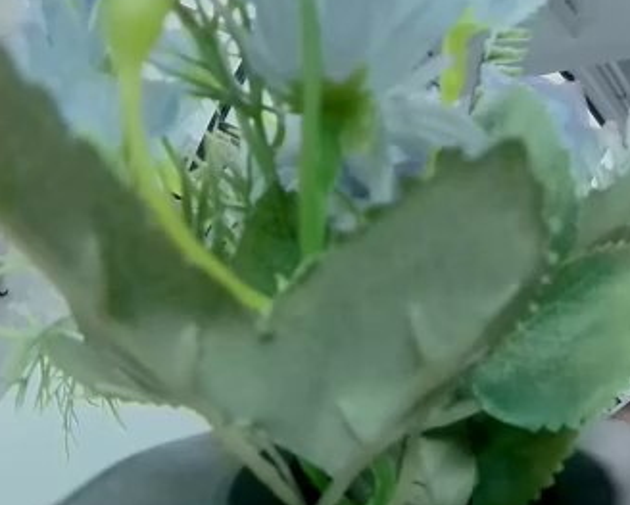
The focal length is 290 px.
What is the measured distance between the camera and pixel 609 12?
86.0 centimetres

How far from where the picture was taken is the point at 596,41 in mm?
1057

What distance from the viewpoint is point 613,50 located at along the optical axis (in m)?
0.979

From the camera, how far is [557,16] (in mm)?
1107
